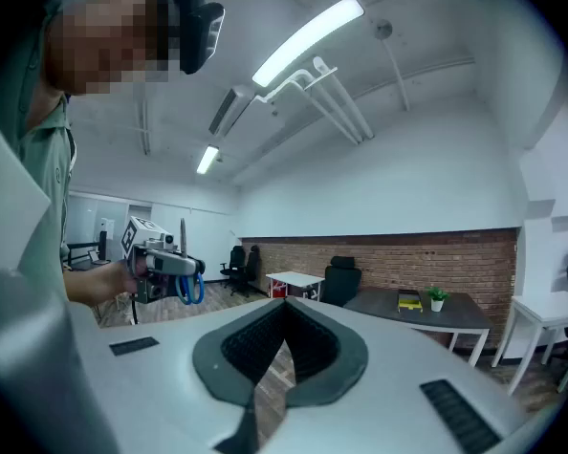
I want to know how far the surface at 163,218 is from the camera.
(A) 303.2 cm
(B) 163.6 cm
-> (A)
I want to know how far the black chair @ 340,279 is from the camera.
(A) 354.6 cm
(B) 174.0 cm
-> (B)
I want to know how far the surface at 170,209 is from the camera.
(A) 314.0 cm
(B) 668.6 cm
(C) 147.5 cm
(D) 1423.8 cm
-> (A)
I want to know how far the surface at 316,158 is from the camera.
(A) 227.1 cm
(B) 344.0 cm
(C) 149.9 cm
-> (A)
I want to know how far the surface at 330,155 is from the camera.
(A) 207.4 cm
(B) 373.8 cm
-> (A)
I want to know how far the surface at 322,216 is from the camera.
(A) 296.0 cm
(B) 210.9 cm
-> (B)
